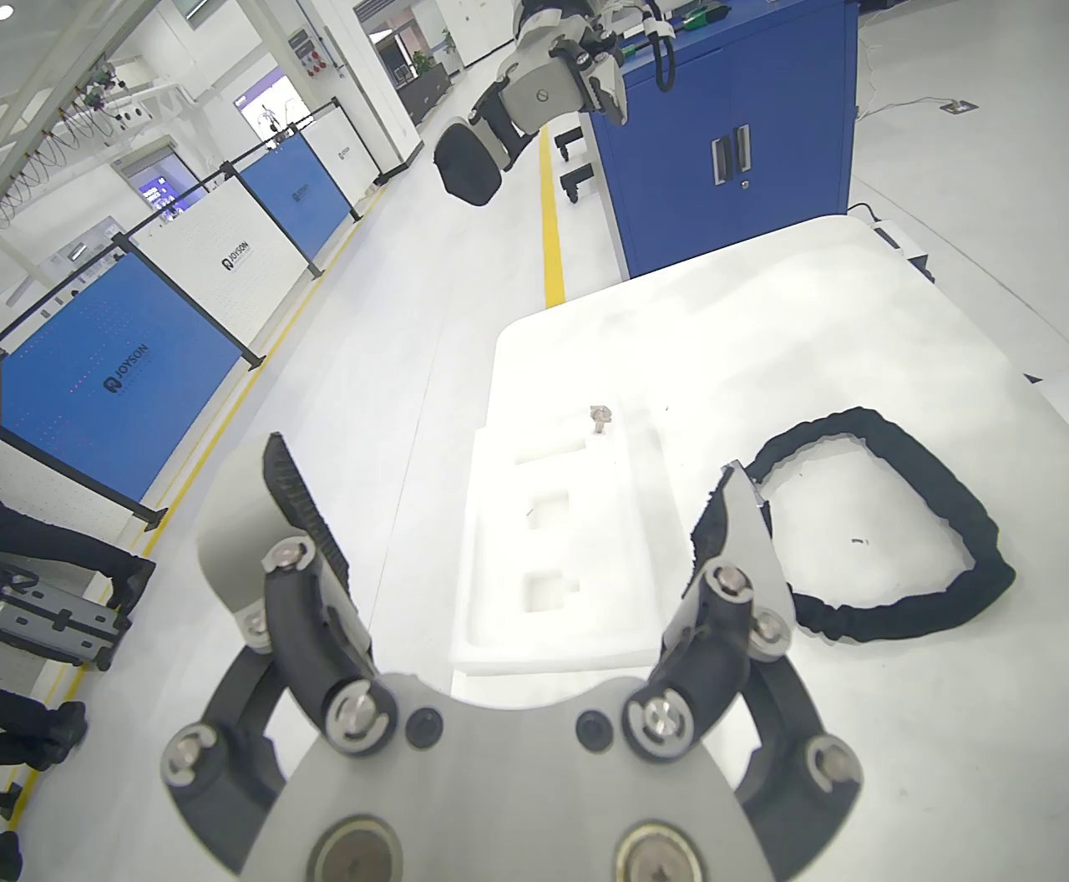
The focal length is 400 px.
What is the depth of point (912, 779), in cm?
22.7
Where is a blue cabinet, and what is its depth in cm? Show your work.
Location: (735, 125)
Edges: (601, 163), (855, 85)
Apparent span = √((855 − 601)² + (163 − 85)²) = 266 px
Physical span ≈ 64.0 cm
Distance from the camera = focal length × physical span ÷ apparent span = 400 × 64.0 ÷ 266 = 96.2 cm
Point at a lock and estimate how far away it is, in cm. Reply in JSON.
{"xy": [910, 534], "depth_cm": 31.3}
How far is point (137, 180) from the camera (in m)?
4.320
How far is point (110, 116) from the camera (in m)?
4.017
